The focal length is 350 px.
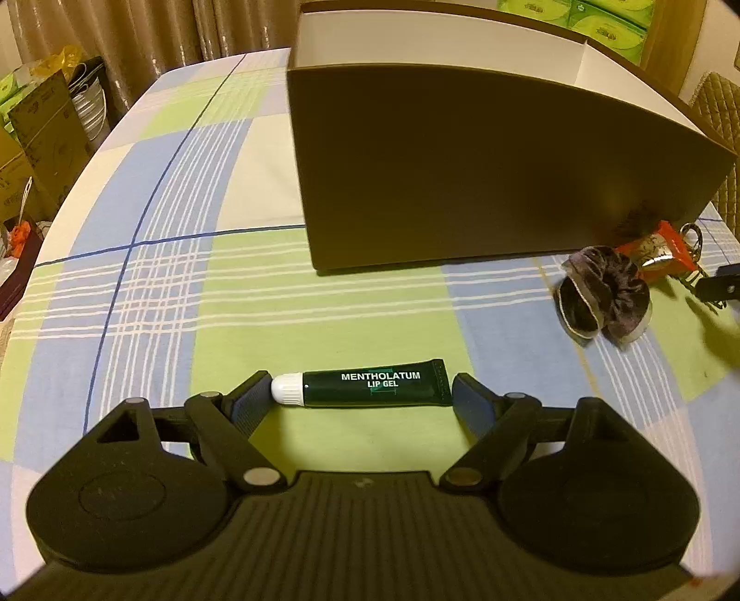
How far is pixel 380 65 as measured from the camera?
10.3 cm

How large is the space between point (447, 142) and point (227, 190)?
18.6cm

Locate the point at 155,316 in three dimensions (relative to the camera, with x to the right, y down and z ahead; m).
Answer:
(-0.131, 0.010, 0.188)

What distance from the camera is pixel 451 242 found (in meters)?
0.194

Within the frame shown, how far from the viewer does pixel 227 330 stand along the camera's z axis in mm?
184

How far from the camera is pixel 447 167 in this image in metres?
0.148

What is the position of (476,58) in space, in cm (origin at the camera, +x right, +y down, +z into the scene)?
(11.9, -26.5, 29.9)

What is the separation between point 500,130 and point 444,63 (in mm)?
253

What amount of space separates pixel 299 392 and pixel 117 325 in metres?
0.140

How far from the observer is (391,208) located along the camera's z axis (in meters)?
0.167

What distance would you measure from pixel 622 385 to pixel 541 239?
0.344ft

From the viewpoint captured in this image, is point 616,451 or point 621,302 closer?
point 616,451

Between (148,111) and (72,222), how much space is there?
0.725 feet

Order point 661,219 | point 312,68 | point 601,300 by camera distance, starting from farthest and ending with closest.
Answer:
point 661,219 > point 601,300 > point 312,68

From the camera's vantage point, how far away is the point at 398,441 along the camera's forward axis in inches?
5.93

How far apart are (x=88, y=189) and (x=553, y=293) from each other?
442 mm

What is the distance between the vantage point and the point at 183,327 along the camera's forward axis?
18.5cm

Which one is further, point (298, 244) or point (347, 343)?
point (298, 244)

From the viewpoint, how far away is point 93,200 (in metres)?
0.260

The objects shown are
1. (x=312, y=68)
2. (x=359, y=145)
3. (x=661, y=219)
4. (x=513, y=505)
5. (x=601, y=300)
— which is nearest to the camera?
(x=513, y=505)

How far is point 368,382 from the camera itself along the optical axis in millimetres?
151

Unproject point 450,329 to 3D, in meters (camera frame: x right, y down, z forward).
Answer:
(0.045, 0.015, 0.185)

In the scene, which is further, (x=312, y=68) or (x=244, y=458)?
(x=312, y=68)
